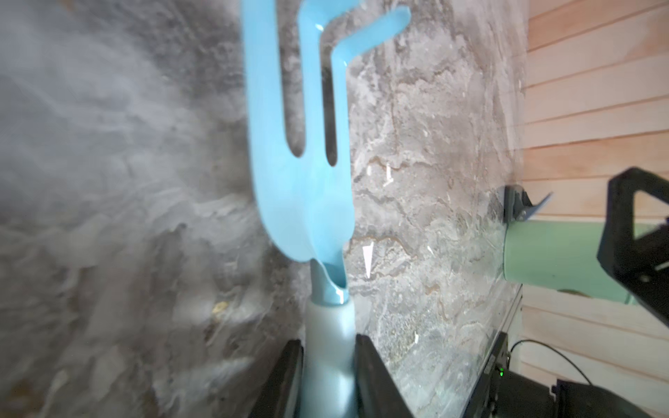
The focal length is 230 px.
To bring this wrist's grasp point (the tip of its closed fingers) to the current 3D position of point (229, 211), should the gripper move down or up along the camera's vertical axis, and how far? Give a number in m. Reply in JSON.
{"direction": "up", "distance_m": 0.051}

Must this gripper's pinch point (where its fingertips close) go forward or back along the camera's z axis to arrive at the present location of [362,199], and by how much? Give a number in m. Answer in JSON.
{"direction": "forward", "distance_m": 0.029}

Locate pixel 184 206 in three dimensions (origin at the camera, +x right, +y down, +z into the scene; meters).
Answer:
(-0.042, -0.002, 0.068)

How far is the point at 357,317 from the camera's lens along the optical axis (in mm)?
128

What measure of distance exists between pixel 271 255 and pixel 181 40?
0.07 meters

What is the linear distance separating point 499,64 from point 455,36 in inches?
6.47

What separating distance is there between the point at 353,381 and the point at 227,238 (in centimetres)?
6.0

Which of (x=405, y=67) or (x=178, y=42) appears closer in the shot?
(x=178, y=42)

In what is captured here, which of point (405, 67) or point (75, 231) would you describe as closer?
point (75, 231)

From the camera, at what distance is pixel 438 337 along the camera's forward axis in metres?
0.21

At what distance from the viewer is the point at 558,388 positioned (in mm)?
306

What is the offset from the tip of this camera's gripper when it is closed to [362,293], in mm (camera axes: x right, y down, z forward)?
(18, -9, 34)

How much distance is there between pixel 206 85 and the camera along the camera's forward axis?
70 millimetres

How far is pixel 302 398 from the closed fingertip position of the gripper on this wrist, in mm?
21

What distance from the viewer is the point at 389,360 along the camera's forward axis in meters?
0.15

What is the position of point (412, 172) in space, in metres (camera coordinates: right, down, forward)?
(0.057, -0.027, 0.160)

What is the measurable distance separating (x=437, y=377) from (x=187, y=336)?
0.749 ft

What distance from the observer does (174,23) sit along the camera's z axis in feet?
0.21

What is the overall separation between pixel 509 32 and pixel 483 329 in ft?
1.31

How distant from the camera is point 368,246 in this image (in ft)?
0.43

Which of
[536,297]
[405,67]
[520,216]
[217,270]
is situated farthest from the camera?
[536,297]

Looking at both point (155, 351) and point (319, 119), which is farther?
point (319, 119)

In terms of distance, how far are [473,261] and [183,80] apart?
308mm

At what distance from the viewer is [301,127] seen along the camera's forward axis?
0.09 meters

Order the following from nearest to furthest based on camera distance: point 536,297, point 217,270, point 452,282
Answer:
point 217,270 → point 452,282 → point 536,297

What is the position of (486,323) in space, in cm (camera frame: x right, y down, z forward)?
(22.3, 14.5, 33.0)

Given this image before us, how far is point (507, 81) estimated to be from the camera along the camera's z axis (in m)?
0.35
